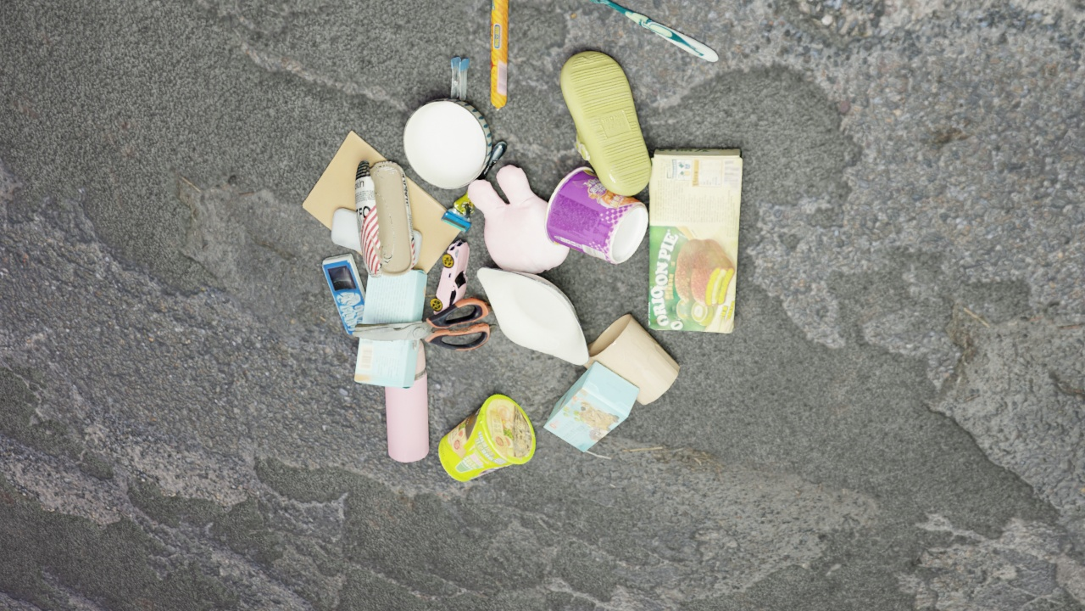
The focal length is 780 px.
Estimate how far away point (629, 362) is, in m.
1.071
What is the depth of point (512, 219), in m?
1.041
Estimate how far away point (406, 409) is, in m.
1.188
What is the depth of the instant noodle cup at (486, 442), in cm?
120.0
